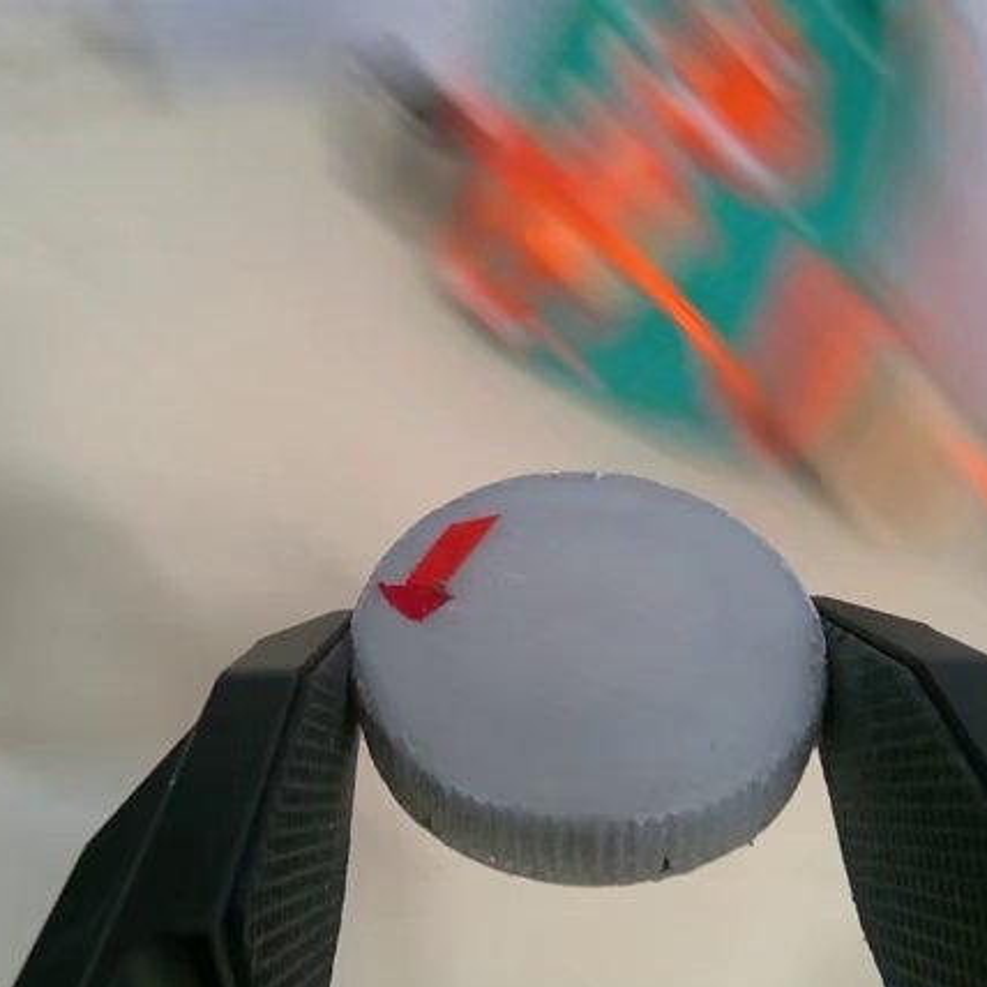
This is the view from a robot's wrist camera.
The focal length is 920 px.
* **camera range to the lid at 589,669:** 89 mm
* **width (the lid at 589,669):** 47 mm
